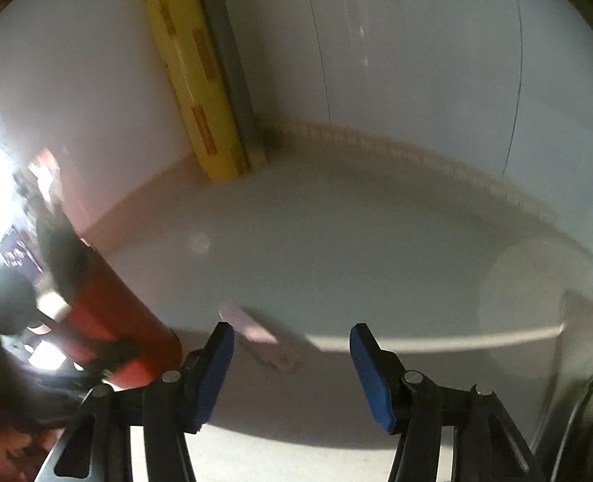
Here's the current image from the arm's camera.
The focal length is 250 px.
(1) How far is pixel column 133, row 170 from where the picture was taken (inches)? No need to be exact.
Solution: 16 in
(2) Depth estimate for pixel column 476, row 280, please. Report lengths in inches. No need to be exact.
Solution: 10 in
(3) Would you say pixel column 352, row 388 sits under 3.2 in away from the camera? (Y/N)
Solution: N
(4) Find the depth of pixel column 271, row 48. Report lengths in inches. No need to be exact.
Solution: 16 in
